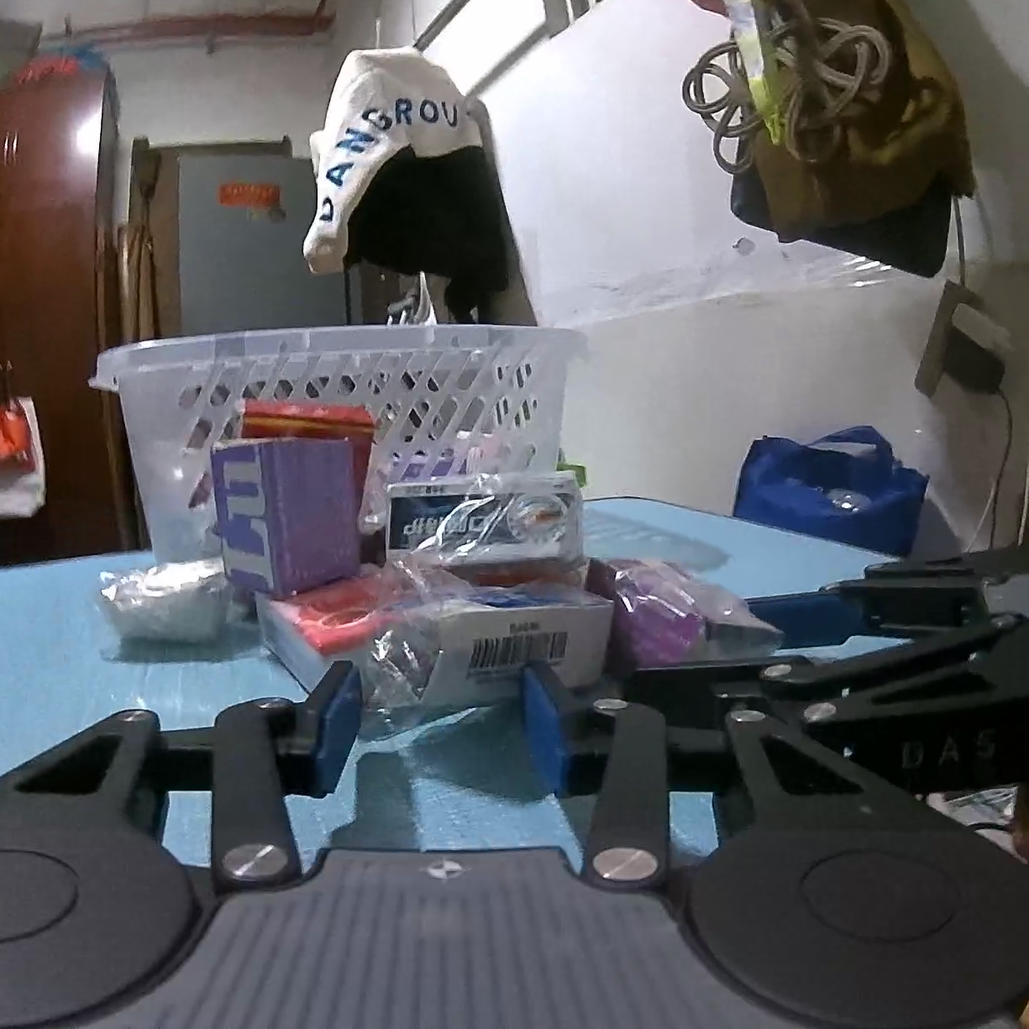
The straight-line distance between the purple carton at <286, 500> and the white plastic basket at <459, 397> is 16 cm.
To grasp the purple carton, the gripper must open about 5 cm.
